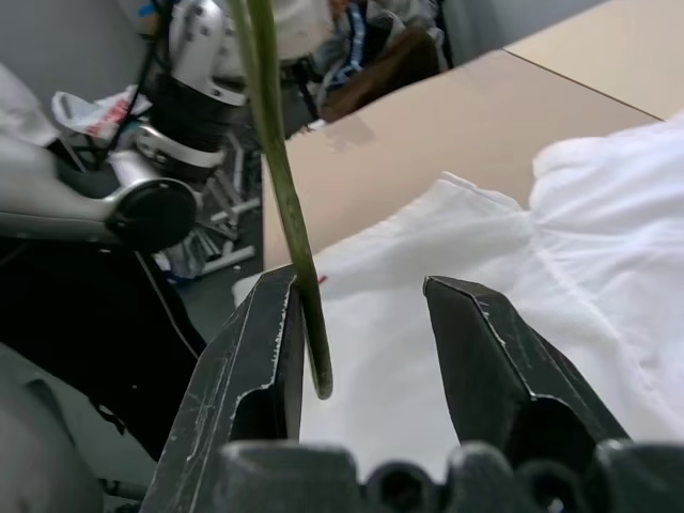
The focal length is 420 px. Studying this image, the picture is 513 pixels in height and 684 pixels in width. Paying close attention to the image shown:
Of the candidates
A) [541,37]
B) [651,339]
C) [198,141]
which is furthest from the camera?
[541,37]

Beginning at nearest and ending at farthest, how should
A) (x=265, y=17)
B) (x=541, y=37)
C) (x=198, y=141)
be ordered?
1. (x=265, y=17)
2. (x=198, y=141)
3. (x=541, y=37)

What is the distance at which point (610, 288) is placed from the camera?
0.25 m

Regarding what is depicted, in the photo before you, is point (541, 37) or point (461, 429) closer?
point (461, 429)

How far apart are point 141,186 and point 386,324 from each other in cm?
20.0

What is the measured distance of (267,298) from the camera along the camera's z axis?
0.245ft

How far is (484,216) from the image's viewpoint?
1.087ft

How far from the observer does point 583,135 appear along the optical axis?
0.39 metres

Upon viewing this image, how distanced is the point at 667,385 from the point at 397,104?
508 millimetres

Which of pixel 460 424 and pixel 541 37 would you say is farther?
pixel 541 37

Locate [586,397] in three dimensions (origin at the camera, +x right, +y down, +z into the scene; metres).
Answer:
(0.037, 0.021, 0.061)

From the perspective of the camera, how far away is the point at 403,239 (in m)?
0.36

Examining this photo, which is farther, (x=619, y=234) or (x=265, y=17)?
(x=619, y=234)

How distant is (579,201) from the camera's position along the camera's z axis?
0.30m

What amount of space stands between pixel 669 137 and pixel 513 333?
14.26 inches

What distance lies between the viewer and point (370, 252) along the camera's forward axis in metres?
0.36

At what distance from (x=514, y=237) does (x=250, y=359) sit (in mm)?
279

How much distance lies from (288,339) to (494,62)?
2.148 ft

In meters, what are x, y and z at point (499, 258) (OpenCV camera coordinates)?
(0.117, 0.002, 0.301)

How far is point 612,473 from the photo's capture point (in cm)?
5.2

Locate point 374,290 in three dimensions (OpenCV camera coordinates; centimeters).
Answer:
(3.1, 2.8, 33.5)

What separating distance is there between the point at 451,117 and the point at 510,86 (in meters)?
0.09

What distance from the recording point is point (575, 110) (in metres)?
0.42
